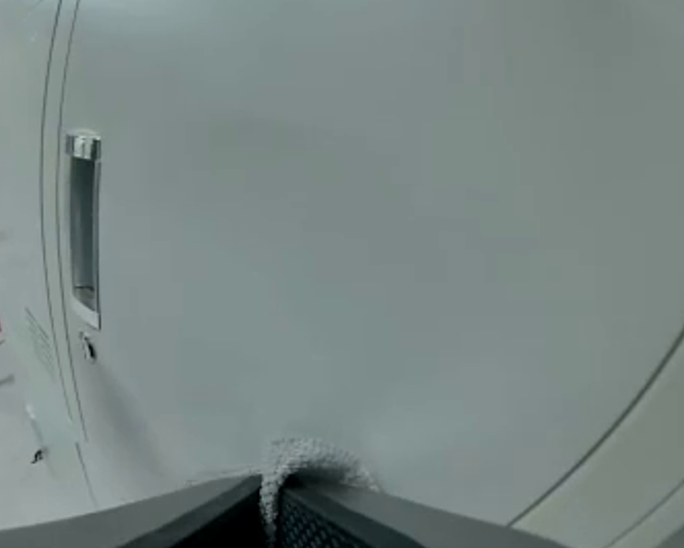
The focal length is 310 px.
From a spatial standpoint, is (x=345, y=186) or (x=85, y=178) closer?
(x=345, y=186)

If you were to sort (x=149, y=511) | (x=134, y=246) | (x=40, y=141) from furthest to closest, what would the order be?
(x=40, y=141)
(x=134, y=246)
(x=149, y=511)

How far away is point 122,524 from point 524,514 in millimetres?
110

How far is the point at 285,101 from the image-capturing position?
0.077 meters

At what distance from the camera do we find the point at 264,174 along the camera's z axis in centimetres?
8.4

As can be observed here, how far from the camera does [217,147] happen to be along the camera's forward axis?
0.288ft

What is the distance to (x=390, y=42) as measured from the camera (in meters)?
0.066

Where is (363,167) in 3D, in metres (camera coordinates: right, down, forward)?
(0.005, -0.025, 0.074)

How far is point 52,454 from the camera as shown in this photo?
30.5cm

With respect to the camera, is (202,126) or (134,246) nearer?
(202,126)

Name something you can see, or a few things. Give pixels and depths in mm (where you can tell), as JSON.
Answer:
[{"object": "grey-white woven cloth", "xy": [314, 470]}, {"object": "broad locker door", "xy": [446, 161], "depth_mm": 67}]

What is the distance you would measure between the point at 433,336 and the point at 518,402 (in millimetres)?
26

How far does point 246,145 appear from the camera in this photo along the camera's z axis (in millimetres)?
84

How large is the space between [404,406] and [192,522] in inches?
2.49

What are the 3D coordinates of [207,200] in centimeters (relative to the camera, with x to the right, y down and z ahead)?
(-4.2, -2.4, 9.3)

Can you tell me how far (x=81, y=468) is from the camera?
0.794 feet

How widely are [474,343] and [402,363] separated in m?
0.019

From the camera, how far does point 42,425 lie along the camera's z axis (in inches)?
11.56
